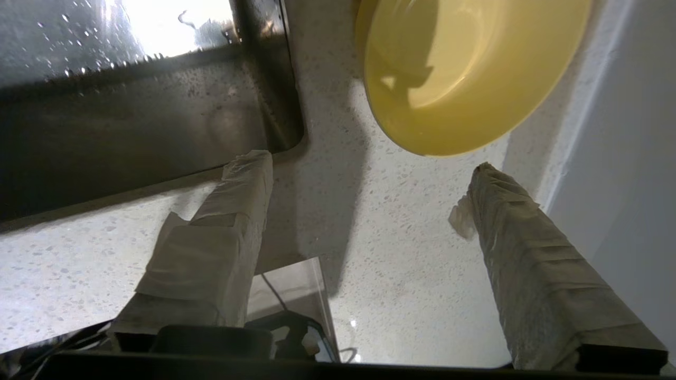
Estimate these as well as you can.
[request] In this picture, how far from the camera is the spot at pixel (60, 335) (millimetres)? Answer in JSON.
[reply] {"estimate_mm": 252}
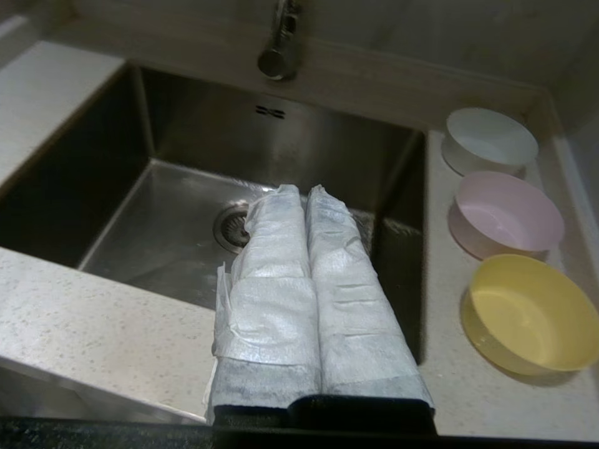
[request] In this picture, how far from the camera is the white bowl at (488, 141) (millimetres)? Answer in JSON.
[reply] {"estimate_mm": 581}
